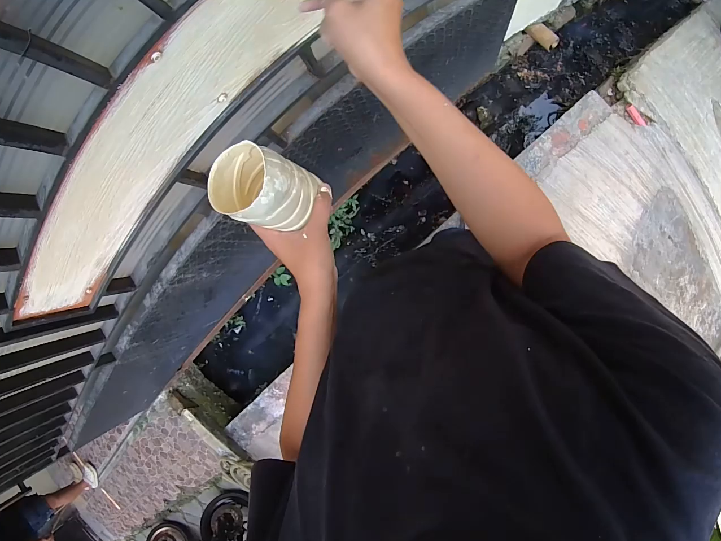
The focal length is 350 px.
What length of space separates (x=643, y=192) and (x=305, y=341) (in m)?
1.60

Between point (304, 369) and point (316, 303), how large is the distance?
8.3cm

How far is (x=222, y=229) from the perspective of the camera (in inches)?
31.47

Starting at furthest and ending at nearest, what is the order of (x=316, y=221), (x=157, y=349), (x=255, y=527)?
(x=157, y=349) → (x=316, y=221) → (x=255, y=527)

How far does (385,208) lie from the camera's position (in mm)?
1716

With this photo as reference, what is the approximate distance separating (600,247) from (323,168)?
3.886ft

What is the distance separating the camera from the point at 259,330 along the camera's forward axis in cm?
195.3

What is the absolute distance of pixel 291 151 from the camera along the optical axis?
73.9 centimetres

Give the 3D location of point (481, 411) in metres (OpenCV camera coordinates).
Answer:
(0.073, 0.085, 0.188)

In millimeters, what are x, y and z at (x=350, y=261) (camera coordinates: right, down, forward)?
(-54, -45, 1808)

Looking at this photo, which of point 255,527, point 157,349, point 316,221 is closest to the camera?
point 255,527

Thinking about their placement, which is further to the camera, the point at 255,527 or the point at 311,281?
the point at 311,281

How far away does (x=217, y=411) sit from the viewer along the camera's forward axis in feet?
5.42

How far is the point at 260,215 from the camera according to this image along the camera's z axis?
352 mm

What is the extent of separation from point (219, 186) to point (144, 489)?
2.60 m

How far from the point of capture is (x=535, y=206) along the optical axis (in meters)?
0.30

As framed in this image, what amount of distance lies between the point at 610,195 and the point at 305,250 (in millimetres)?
1436

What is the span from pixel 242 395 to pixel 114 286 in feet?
5.20

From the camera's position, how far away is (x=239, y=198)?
0.41m

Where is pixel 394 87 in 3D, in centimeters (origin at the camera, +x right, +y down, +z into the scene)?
(2.9, -16.5, 28.1)

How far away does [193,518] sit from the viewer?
181.3 cm

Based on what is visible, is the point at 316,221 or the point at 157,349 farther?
the point at 157,349
